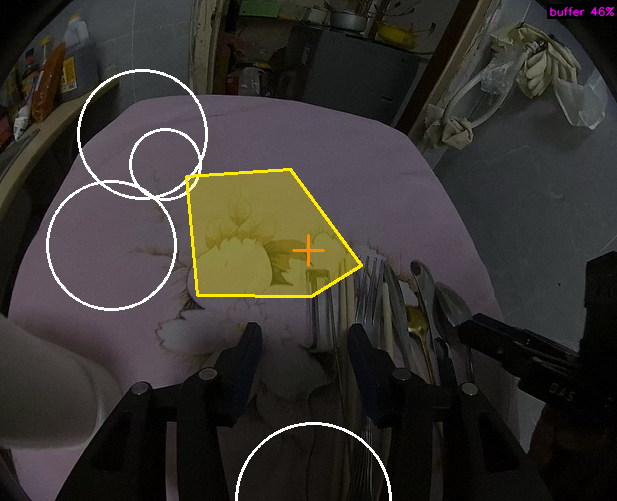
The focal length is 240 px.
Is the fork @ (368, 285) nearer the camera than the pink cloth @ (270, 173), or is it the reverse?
fork
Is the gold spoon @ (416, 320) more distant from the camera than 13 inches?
No
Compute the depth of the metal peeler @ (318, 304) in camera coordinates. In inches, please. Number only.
5.6
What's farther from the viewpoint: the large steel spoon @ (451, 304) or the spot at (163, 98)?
spot at (163, 98)
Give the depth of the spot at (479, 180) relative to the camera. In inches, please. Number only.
22.4
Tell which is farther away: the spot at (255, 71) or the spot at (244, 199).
spot at (255, 71)
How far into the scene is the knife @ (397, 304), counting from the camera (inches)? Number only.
6.1
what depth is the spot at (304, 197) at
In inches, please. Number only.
7.3
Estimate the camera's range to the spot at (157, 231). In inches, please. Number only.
5.5
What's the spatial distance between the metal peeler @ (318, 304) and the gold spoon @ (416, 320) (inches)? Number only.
3.0
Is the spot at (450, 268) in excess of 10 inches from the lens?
No
